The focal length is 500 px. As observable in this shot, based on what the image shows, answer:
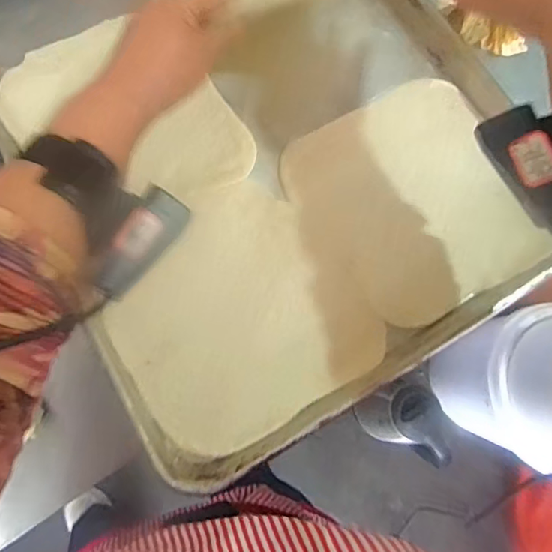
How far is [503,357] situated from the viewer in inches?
39.59

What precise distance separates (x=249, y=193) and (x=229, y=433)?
0.190m

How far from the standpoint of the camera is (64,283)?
25.9 centimetres

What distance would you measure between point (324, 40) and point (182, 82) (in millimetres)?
217

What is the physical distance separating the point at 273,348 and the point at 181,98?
0.682 ft

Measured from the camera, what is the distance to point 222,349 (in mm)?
409

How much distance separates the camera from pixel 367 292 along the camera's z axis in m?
0.421

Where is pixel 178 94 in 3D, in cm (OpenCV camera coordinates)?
(-6.6, -12.0, 30.6)

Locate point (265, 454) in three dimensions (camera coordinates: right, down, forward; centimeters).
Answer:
(-1.2, 12.1, 38.1)

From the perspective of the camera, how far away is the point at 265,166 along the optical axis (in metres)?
0.430

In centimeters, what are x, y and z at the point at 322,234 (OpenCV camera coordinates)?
(3.6, -3.9, 42.6)

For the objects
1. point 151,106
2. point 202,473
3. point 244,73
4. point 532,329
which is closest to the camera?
point 151,106

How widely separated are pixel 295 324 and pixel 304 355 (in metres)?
0.024

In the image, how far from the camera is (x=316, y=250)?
1.384 feet

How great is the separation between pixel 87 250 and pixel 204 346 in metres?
0.162

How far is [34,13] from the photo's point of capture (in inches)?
17.68

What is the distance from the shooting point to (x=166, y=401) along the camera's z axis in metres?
0.397

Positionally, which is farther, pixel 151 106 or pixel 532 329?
pixel 532 329

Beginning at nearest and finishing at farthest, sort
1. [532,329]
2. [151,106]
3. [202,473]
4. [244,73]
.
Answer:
[151,106] < [202,473] < [244,73] < [532,329]

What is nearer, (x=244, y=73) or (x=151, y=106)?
(x=151, y=106)

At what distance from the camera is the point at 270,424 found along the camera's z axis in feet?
1.309

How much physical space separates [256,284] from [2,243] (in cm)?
21.9
